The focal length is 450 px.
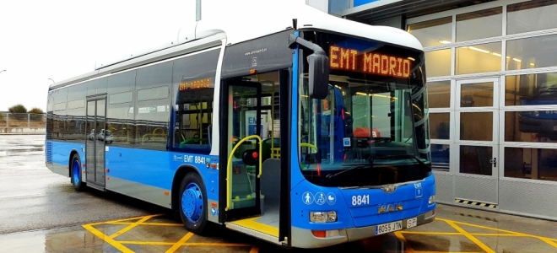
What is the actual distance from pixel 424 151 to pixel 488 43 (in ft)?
16.2

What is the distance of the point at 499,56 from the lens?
375 inches

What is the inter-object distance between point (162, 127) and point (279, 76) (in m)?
3.29

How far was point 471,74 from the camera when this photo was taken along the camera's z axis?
32.4 ft

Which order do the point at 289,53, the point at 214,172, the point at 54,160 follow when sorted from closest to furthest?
the point at 289,53
the point at 214,172
the point at 54,160

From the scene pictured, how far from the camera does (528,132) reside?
895 centimetres

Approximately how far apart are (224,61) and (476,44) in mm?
6131

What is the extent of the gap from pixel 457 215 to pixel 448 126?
7.04 feet

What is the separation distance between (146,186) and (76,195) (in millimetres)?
3978

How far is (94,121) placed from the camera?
35.1 ft

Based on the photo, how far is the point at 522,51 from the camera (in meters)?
9.16

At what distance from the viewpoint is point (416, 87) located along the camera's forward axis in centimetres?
607

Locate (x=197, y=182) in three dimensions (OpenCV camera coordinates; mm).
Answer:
(-1259, 868, 7016)

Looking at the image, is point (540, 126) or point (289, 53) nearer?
point (289, 53)

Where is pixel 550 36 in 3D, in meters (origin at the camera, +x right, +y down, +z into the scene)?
(5.25, -1.73, 8.76)

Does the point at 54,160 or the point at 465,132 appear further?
the point at 54,160

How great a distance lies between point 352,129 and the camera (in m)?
5.36

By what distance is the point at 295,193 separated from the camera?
17.1ft

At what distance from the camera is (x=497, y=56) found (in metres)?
9.55

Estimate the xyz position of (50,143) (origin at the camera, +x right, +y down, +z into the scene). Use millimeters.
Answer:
(-6968, 528, 13852)

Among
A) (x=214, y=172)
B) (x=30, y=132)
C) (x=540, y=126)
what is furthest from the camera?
(x=30, y=132)

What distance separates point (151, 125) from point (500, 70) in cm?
711

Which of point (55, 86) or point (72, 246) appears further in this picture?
point (55, 86)
